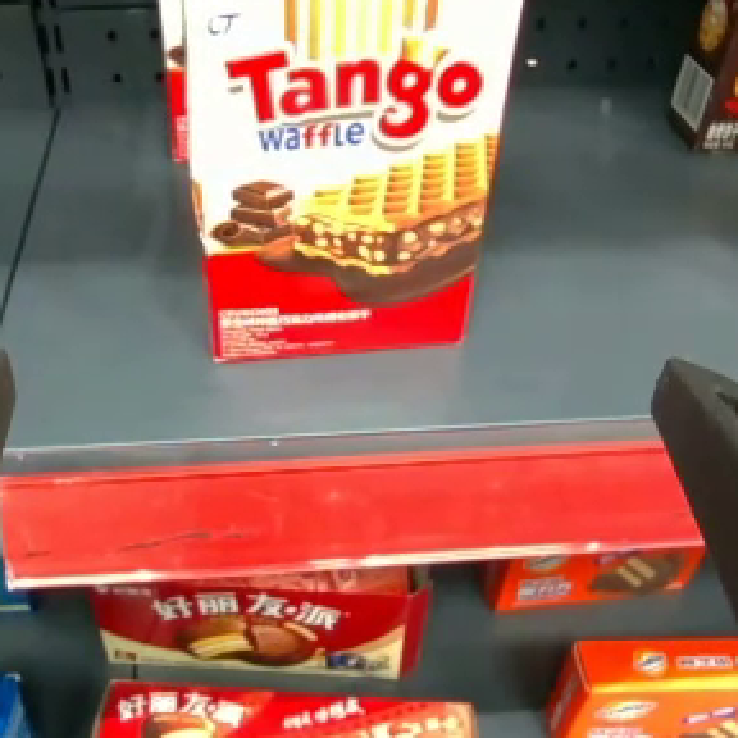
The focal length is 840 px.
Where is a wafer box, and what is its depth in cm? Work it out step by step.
Pixel: (344, 137)
Opposite edges: (188, 152), (498, 152)
Size in the image = 498 - 188 = 310 px
Physical size ≈ 9.9 cm
Depth = focal length × physical size / size in the image = 840 × 9.9 / 310 = 26.8 cm
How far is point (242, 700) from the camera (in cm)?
50.7
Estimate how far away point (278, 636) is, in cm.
60.8
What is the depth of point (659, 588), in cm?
68.1
